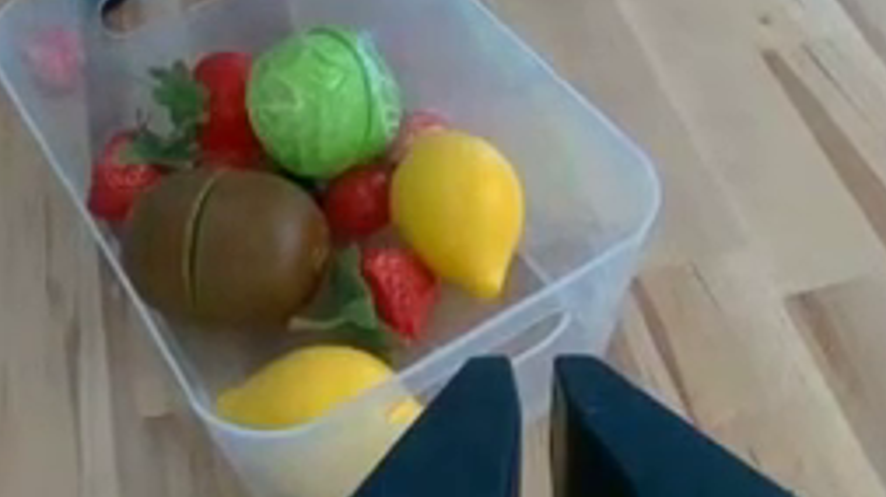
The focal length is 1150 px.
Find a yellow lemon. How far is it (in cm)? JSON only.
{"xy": [457, 187], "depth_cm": 32.9}
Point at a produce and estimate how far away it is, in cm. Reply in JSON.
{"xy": [222, 229], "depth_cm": 35.3}
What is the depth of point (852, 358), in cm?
37.0
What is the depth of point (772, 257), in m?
0.397
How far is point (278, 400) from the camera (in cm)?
29.3
